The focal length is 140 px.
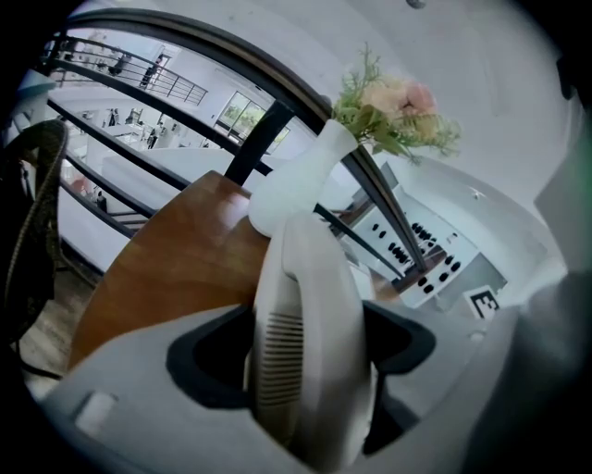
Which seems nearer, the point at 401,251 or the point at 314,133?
the point at 314,133

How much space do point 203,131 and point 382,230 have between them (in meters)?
5.105

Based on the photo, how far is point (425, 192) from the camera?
11.120ft

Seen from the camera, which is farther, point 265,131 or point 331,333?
point 265,131

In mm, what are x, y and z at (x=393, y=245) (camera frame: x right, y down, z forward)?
(2932, 289, 3860)

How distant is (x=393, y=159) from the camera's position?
3242mm

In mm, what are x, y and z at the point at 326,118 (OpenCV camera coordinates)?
(81, -345, 330)

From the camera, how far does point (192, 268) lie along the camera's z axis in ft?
0.465

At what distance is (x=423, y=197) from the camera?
11.339 ft

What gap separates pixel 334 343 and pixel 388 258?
185.09 inches

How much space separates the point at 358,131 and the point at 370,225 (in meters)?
4.945

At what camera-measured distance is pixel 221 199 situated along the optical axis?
0.871 ft

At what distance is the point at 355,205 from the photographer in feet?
9.072

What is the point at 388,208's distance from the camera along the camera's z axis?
1.982ft

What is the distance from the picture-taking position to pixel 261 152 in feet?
1.171

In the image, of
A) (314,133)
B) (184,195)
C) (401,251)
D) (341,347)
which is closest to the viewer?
(341,347)

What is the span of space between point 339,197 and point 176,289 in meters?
2.832

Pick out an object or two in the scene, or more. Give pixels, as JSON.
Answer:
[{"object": "handset", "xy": [309, 343]}]
